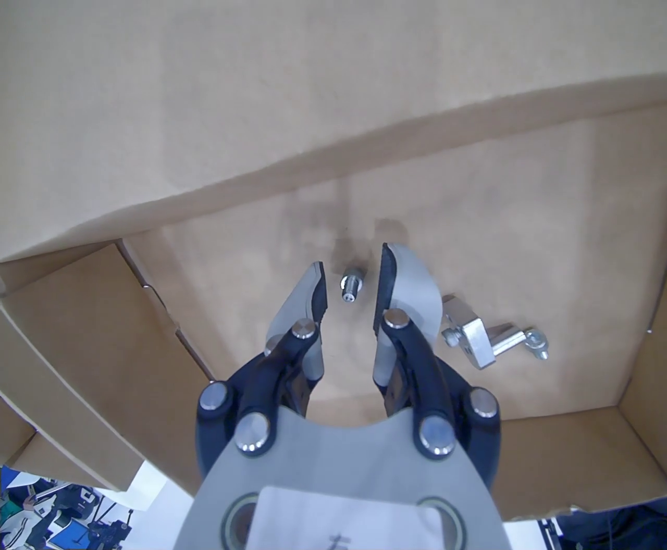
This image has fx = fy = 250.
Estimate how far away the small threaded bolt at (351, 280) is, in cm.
13.5
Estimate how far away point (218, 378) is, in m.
0.191
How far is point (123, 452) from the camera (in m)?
0.198
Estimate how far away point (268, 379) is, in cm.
6.8
